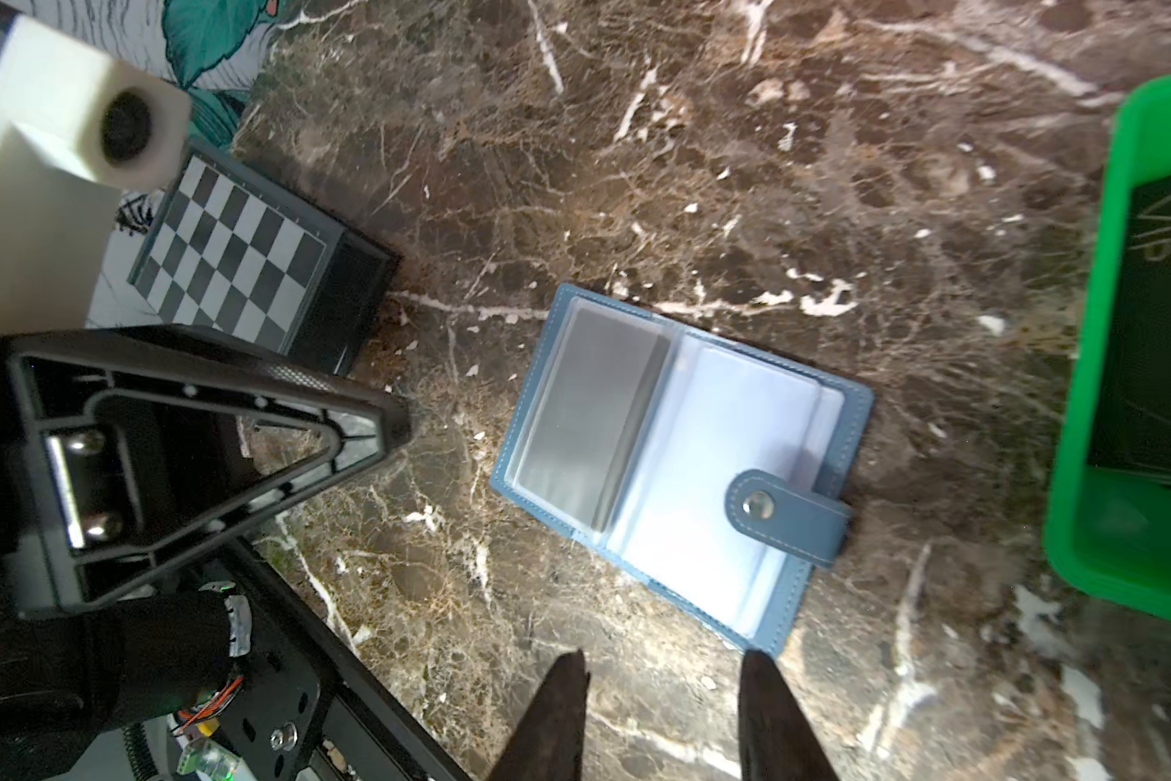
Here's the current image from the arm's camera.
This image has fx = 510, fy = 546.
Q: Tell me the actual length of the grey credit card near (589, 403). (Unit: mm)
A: Around 90mm
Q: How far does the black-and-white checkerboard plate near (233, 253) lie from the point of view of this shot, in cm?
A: Around 35.3cm
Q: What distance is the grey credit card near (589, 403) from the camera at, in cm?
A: Around 23.9cm
